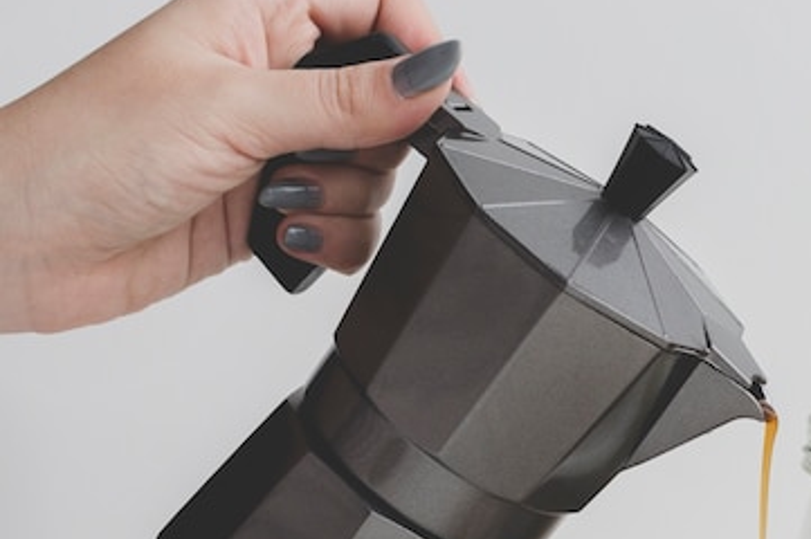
Q1. Give me a length estimate for the coffee pot lid at (605,236). Answer in mm. No need to be exact.
A1. My estimate is 87 mm.

Q2. Straight-line distance, the stovetop espresso maker at (454,421) to the coffee pot lid at (605,236) (mm)? No need to be exact.
A2. It's about 53 mm.

